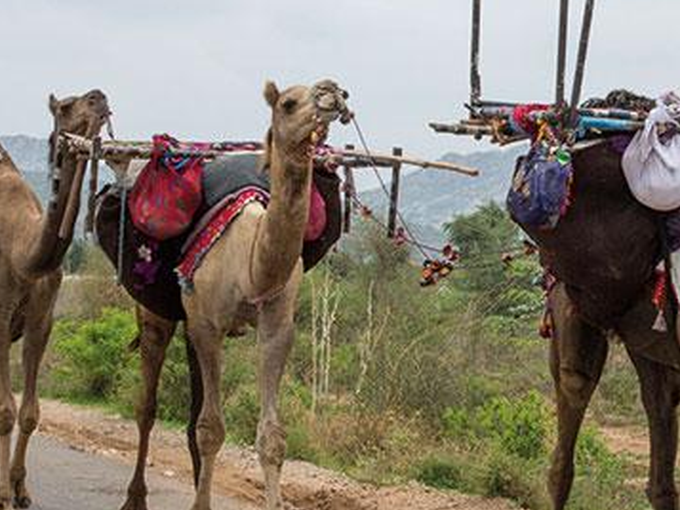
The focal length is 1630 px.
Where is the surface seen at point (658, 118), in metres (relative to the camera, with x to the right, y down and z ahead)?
(1.57, -0.68, 7.98)

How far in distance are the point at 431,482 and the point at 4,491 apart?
4.49 metres

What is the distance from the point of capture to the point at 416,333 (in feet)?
73.4

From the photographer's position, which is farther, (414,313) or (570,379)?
(414,313)

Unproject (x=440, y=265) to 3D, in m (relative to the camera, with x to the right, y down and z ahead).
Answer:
(0.58, 0.06, 9.29)

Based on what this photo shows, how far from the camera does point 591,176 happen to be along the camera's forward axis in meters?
8.24

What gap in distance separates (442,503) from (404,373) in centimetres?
532

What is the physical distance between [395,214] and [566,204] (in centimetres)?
256

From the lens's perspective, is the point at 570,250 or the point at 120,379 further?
the point at 120,379

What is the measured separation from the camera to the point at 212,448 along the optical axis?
1042cm

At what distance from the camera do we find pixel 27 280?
12224mm

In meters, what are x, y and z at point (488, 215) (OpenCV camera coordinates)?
(3.97, -1.05, 43.33)

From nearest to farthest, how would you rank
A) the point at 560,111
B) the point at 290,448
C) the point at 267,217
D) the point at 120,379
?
the point at 560,111 < the point at 267,217 < the point at 290,448 < the point at 120,379

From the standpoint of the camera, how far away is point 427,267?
370 inches

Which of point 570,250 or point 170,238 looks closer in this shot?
point 570,250

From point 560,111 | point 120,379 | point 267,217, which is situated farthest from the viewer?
point 120,379

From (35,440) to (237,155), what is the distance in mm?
6955

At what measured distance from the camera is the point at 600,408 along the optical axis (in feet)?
82.9

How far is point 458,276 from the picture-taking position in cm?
3756

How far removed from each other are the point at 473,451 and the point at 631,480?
159 centimetres

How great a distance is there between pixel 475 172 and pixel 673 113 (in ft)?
4.95

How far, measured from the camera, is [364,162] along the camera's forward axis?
10.8 meters

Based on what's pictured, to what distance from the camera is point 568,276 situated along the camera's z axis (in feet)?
27.6
